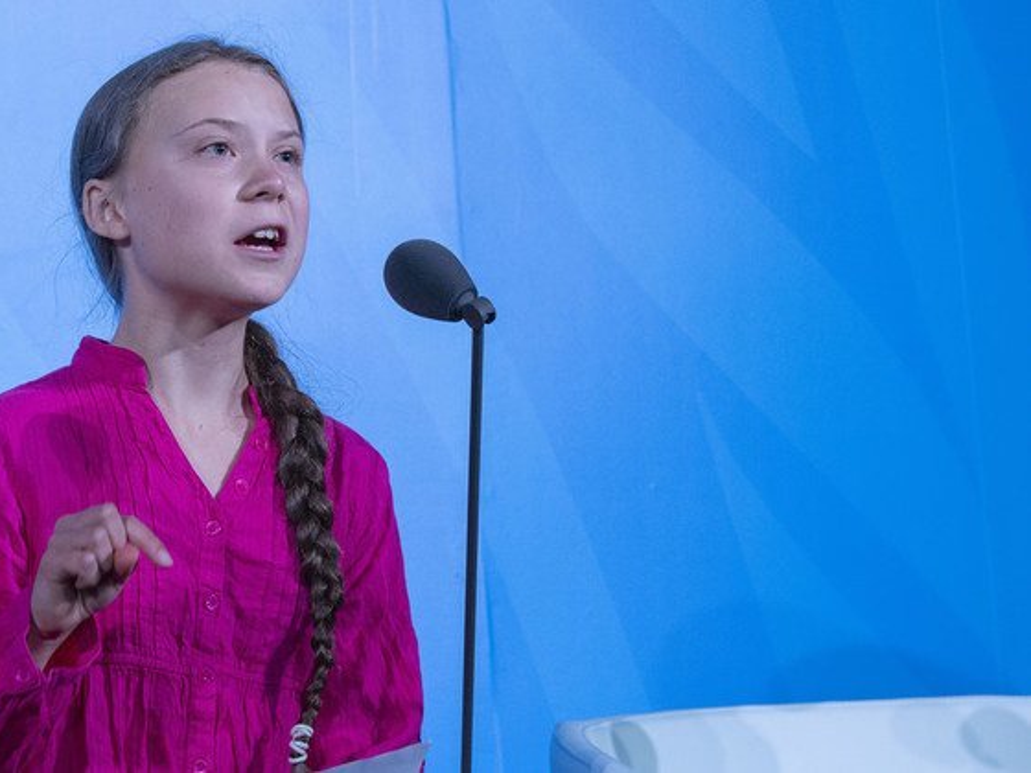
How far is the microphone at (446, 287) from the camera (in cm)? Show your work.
Edges: (408, 239), (470, 324)
Physical span across the line of sight ≈ 7.9 cm
Apparent span = sqrt((470 - 408)^2 + (324 - 239)^2) = 105 px
Focal length ≈ 5260 px
Depth = focal length * physical span / apparent span = 5260 * 7.9 / 105 = 395.8 cm
